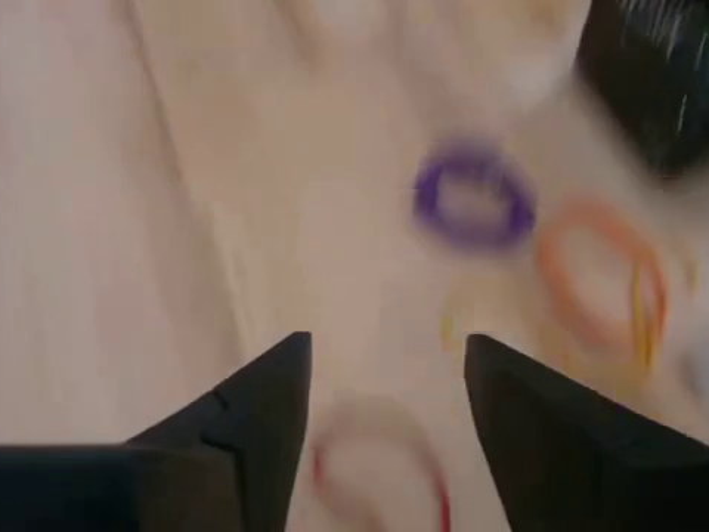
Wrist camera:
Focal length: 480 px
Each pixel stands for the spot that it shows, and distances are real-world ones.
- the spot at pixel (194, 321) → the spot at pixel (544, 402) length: 14 cm.
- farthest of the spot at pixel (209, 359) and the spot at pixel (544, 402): The spot at pixel (209, 359).
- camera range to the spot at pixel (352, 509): 16 cm.
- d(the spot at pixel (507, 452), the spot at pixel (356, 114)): 18 cm.
